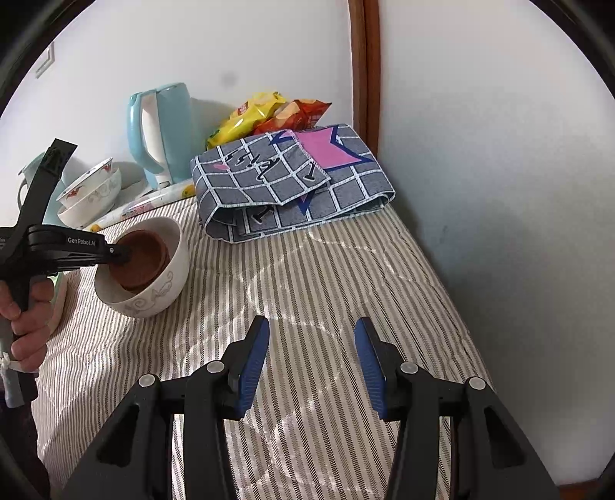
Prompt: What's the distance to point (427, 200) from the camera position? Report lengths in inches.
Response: 15.6 in

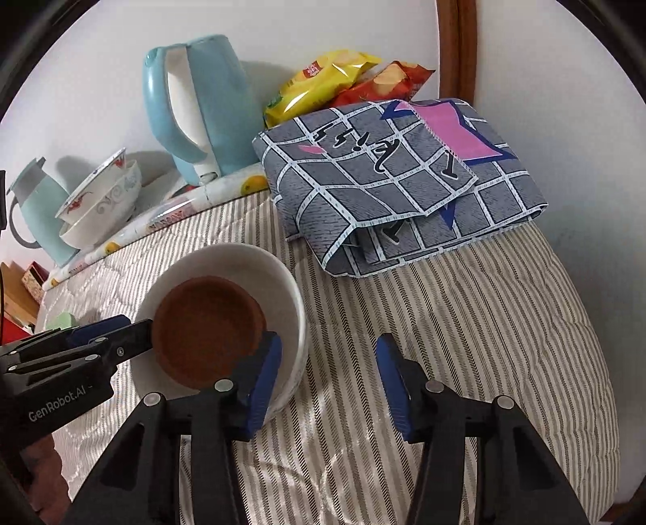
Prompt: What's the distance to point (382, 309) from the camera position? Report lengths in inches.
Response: 7.0 in

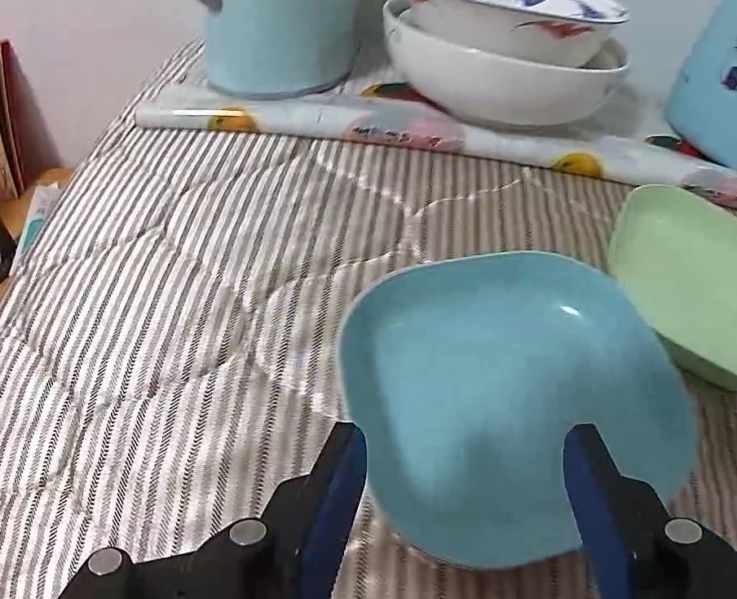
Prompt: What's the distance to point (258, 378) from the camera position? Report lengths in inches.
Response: 9.1 in

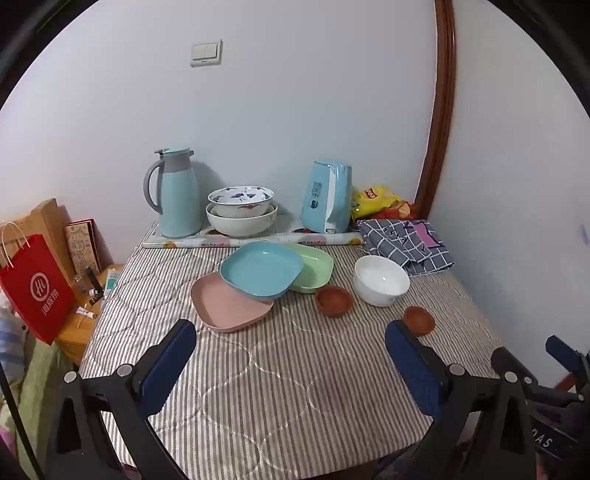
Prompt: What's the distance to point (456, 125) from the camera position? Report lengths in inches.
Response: 21.2 in

